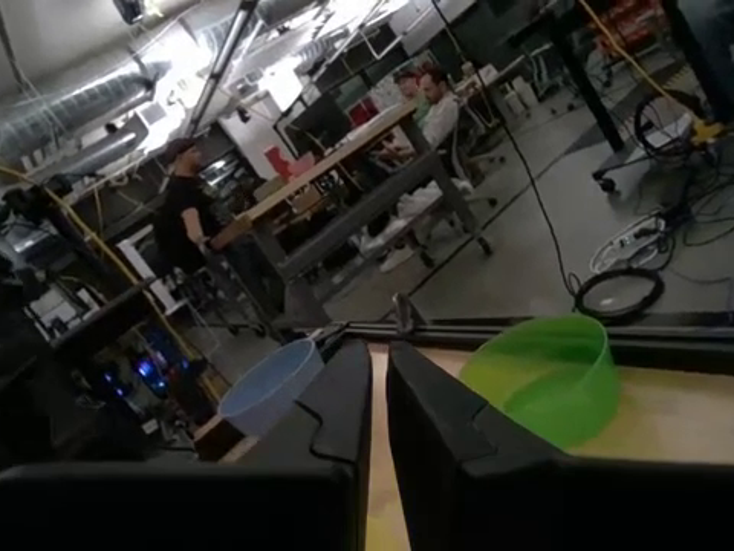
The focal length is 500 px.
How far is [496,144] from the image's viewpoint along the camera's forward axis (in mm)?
4938

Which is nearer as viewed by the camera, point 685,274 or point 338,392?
point 338,392

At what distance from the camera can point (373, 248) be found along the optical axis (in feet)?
9.937

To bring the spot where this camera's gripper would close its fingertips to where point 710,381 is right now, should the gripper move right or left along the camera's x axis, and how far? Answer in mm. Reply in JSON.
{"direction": "right", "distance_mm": 213}

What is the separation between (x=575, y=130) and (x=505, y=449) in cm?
472.2

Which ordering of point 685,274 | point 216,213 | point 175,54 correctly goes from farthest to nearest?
point 175,54, point 216,213, point 685,274

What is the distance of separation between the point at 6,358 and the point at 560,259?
91.99 inches

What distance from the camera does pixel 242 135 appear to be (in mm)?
4946

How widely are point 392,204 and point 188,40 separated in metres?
2.834

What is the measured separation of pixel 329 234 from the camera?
248.7 centimetres

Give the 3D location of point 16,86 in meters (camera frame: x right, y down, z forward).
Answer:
(-2.600, -1.401, 3.435)

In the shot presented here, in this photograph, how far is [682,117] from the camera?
97.46 inches

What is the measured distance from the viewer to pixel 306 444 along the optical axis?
62mm

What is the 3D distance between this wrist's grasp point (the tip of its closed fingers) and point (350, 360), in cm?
1.8

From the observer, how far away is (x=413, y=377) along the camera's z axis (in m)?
0.085

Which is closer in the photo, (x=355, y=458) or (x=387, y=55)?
(x=355, y=458)

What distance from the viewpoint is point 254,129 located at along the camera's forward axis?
4.980m

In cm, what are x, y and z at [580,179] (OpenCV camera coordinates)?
(130.7, -58.9, 319.7)

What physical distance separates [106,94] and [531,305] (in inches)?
146.45

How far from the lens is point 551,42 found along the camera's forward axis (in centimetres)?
267.8

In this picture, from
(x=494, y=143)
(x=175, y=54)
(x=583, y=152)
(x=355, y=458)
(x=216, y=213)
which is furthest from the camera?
(x=494, y=143)

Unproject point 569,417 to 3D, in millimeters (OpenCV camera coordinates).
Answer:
(134, 94, 343)

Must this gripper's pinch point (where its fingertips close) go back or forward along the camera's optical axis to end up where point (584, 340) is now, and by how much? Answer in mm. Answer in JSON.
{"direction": "forward", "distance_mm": 283}

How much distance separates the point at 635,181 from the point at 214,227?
229.9 cm

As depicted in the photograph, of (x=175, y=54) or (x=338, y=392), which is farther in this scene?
(x=175, y=54)

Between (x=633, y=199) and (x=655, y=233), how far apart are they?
557mm

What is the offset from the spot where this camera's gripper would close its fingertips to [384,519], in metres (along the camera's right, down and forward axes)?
(0.012, 0.169, 0.274)
